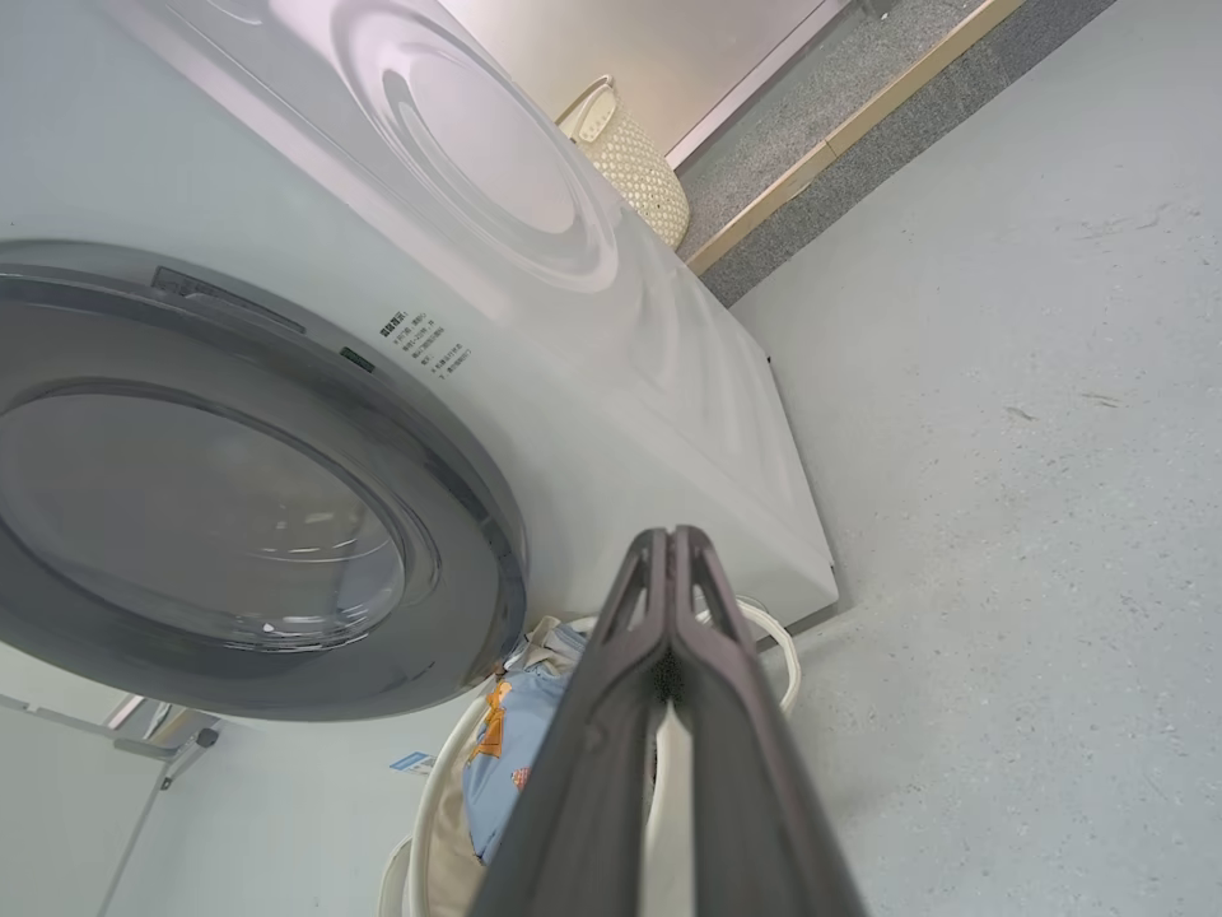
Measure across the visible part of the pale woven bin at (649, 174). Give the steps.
Physical size ≈ 24.8 cm
Edges: (580, 97), (689, 219)
Apparent size = √((689 − 580)² + (219 − 97)²) = 164 px
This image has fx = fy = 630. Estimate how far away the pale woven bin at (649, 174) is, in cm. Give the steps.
Depth = focal length × physical size ÷ apparent size = 630 × 24.8 ÷ 164 = 95.3 cm
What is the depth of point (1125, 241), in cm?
62.4
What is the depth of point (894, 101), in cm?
90.7
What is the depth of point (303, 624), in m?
0.584
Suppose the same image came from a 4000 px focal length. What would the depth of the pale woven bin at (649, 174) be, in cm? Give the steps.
Depth = focal length × physical size ÷ apparent size = 4000 × 24.8 ÷ 164 = 604.9 cm
